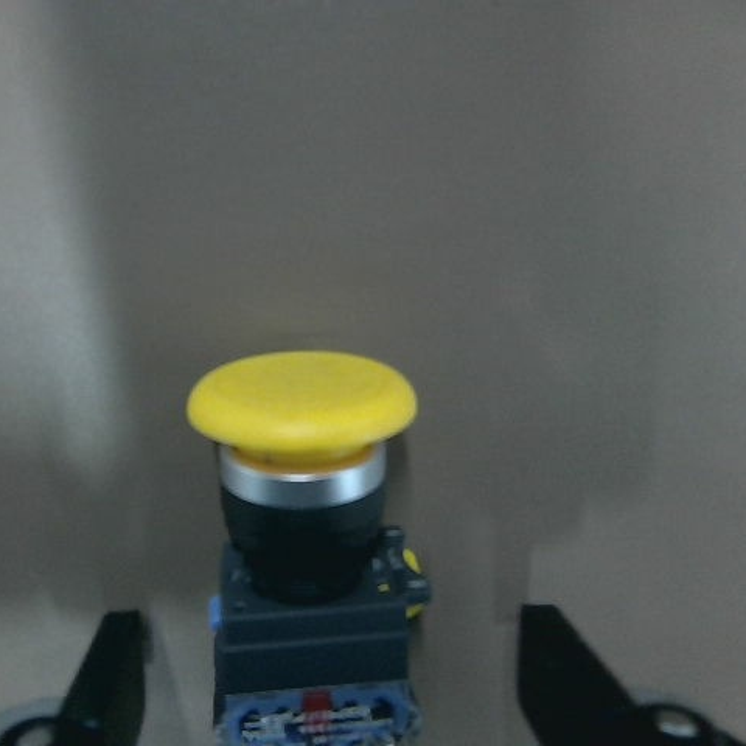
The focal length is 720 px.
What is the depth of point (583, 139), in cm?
14.4
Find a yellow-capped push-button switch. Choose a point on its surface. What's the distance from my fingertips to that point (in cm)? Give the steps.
Where the fingertips would meet: at (325, 633), depth ≈ 16.0 cm
Yellow-capped push-button switch: at (288, 407), depth ≈ 12.2 cm
Ahead = object depth - fingertip depth = 12.2 - 16.0 = -3.8 cm
Right of the fingertips ≈ -0.9 cm
Down from the fingertips ≈ -5.2 cm
Total distance = √(ahead² + right² + down²) = √((-3.8)² + (-0.9)² + (-5.2)²) = 6.5 cm
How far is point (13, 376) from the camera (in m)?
0.151
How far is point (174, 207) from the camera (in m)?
0.144
